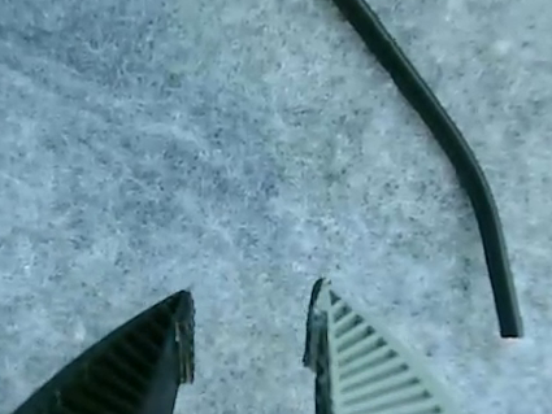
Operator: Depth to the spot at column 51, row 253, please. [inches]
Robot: approx. 5.0 inches
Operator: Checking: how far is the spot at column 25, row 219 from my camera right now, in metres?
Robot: approx. 0.125 metres
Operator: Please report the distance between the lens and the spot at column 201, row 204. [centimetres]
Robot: approx. 12.9 centimetres
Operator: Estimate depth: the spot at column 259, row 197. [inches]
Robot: approx. 5.1 inches
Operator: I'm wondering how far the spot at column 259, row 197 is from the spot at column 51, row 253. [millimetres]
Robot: approx. 48 millimetres
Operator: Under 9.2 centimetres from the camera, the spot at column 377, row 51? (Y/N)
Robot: N
